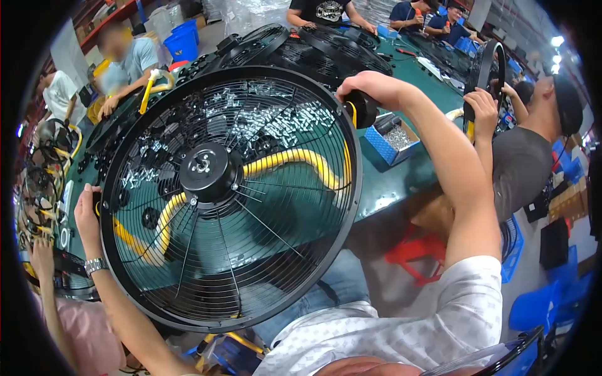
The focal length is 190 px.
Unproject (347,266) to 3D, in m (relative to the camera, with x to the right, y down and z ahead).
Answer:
(0.122, 0.231, 0.567)

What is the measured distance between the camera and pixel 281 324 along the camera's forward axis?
46.5 cm

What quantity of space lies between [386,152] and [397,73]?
0.68m

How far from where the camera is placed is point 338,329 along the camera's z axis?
11.77 inches

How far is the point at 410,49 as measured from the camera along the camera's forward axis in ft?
3.31

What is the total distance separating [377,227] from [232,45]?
1349mm

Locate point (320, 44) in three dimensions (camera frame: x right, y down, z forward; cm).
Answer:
(4.3, -52.1, 53.2)

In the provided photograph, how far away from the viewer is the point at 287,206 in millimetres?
481

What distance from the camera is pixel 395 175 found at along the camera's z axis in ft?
1.66

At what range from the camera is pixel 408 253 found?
1.14 m

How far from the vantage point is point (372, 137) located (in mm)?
527

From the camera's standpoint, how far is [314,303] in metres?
0.51

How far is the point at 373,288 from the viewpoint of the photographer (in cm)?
111.8

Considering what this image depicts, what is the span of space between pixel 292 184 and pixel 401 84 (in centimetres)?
35.1

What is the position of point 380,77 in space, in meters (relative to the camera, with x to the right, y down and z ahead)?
(0.103, -0.167, 0.229)
